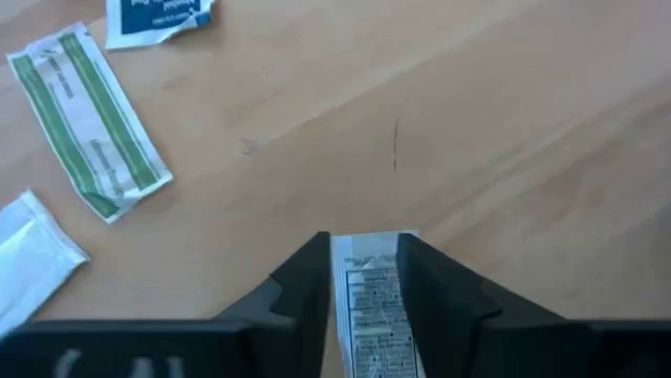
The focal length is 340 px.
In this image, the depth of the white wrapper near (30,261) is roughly 0.13 m.
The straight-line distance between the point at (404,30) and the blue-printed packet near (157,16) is 0.10 m.
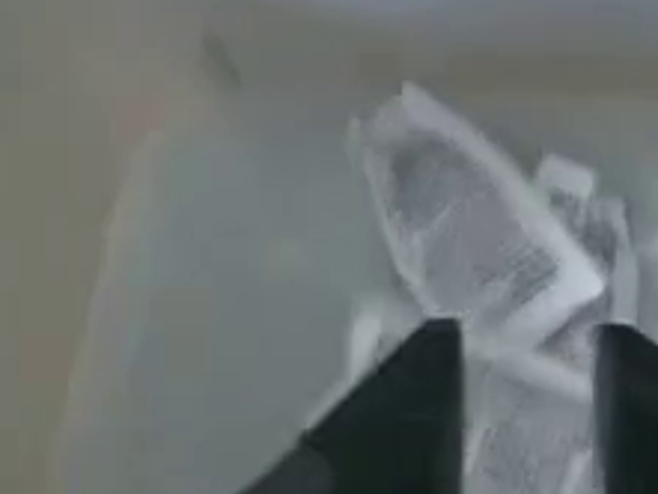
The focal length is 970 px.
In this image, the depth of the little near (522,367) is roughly 0.17 m.
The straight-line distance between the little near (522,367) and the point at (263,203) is 0.07 m.
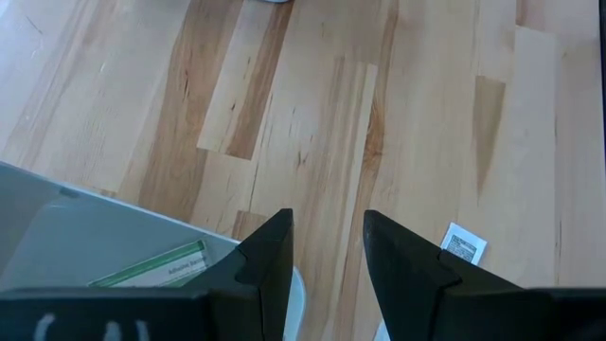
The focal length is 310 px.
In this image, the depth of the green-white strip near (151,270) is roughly 0.21 m.
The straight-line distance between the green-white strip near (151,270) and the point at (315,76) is 0.20 m.
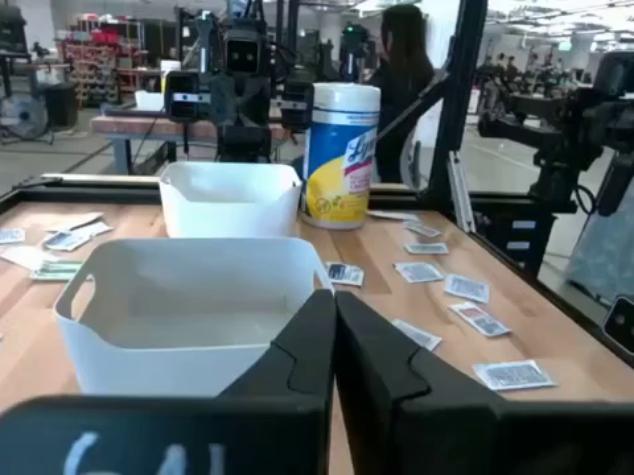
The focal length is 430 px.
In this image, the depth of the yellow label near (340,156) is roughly 0.64 m.
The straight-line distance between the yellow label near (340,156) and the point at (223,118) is 0.19 m.
